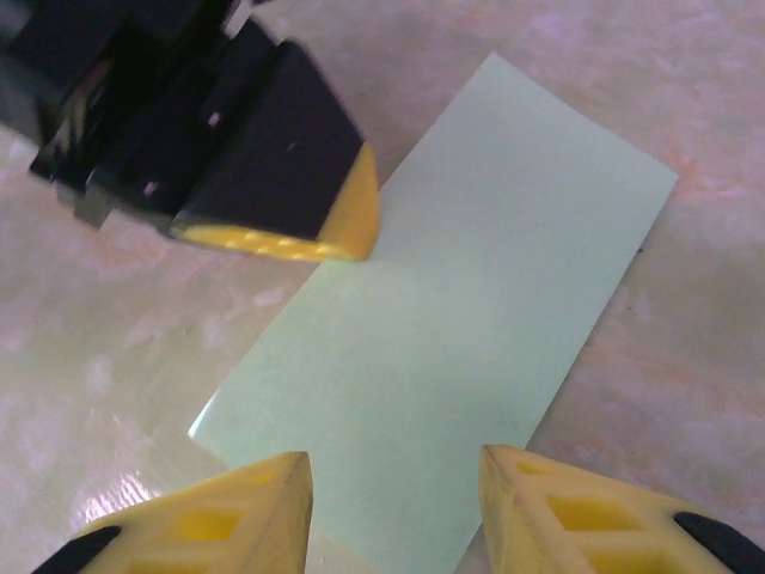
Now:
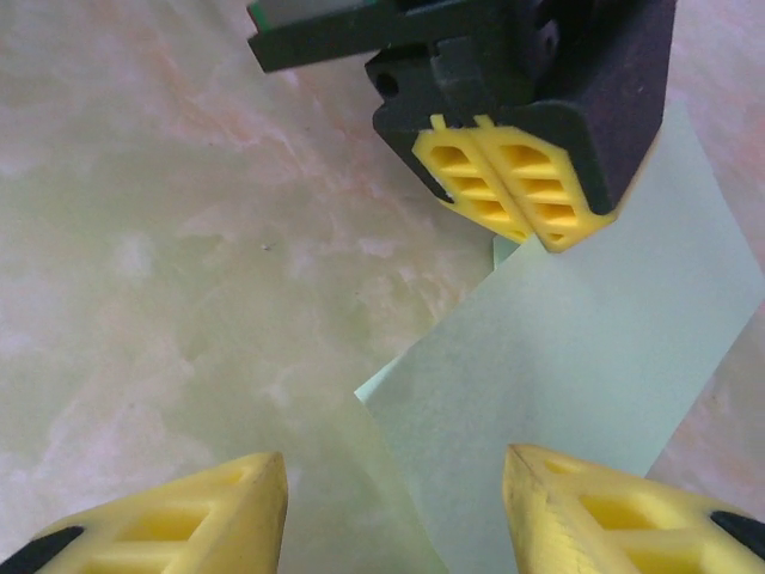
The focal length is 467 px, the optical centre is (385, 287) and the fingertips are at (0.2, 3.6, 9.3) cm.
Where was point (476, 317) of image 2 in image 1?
[285, 343]
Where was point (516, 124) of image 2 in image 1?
[192, 225]
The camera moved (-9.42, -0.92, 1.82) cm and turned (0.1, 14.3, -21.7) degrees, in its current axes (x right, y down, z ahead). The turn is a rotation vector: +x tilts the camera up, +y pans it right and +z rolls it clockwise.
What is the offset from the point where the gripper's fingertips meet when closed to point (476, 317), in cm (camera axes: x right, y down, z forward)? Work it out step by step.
In image 1: (285, 343)
Lens distortion: small
Corrected for the turn = (285, 343) rotated by (-0.1, -14.3, 21.7) degrees = (140, 281)
Shift in x = 140 - 476 = -336 px
Pixels from centre = 140 - 385 = -245 px
Depth = (focal length * move right - pixels from centre * move ahead) / shift = (467 * (-9.42) - (-245) * 1.82) / (-336) = (-4399.14 - (-445.9)) / (-336) = -3953.24 / (-336) = 11.8 cm
Right of the camera = (x - centre x) * depth / focal length = (476 - 385) * 11.8 / 467 = 2.3 cm
Down from the camera = (y - centre y) * depth / focal length = (317 - 287) * 11.8 / 467 = 0.8 cm
From the fingertips = (right, down, depth) - fingertips = (2.3, 0.8, 11.8) - (0.2, 3.6, 9.3) = (2.1, -2.8, 2.5) cm
Would the fingertips close on that exact spot? no
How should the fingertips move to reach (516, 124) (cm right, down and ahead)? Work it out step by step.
In image 1: (192, 225)
Lens distortion: small
Corrected for the turn = (192, 225) rotated by (-0.1, -14.3, 21.7) degrees = (84, 117)
Shift in x = 84 - 516 = -432 px
Pixels from centre = 84 - 385 = -301 px
Depth = (focal length * move right - pixels from centre * move ahead) / shift = (467 * (-9.42) - (-301) * 1.82) / (-432) = (-4399.14 - (-547.82)) / (-432) = -3851.32 / (-432) = 8.9 cm
Right of the camera = (x - centre x) * depth / focal length = (516 - 385) * 8.9 / 467 = 2.5 cm
Down from the camera = (y - centre y) * depth / focal length = (124 - 287) * 8.9 / 467 = -3.1 cm
From the fingertips = (right, down, depth) - fingertips = (2.5, -3.1, 8.9) - (0.2, 3.6, 9.3) = (2.3, -6.7, -0.4) cm
Would the fingertips close on that exact spot? no
